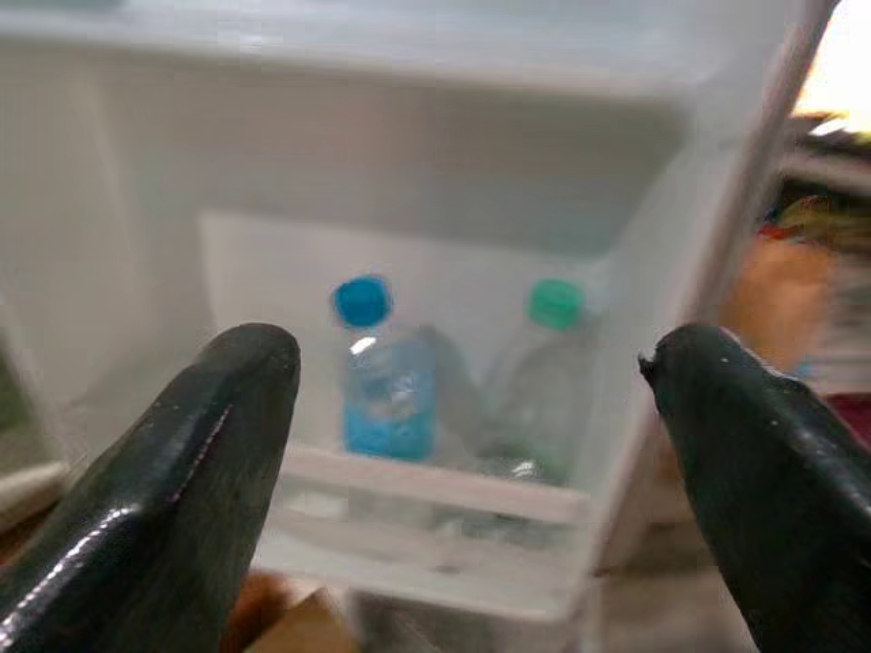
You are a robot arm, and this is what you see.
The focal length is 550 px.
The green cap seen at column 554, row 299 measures 2.7 centimeters across.
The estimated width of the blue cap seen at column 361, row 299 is 3.0 centimeters.
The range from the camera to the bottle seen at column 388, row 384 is 30.8 centimeters.
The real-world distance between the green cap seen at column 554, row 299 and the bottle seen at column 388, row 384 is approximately 10.3 centimeters.
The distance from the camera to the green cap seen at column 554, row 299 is 28.0 centimeters.
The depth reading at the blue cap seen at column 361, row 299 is 28.3 centimeters.
